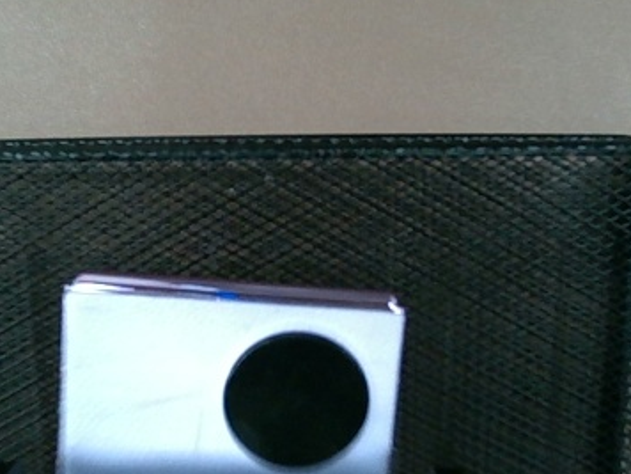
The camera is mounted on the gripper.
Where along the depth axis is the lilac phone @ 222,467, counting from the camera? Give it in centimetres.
14.8 cm.

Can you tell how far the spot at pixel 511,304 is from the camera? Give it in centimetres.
23.6 cm.

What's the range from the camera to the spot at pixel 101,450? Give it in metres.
0.146 m.

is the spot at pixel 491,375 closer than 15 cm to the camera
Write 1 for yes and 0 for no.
0

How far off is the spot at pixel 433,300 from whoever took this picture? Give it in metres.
0.234 m.

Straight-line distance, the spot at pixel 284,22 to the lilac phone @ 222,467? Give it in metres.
0.138 m.

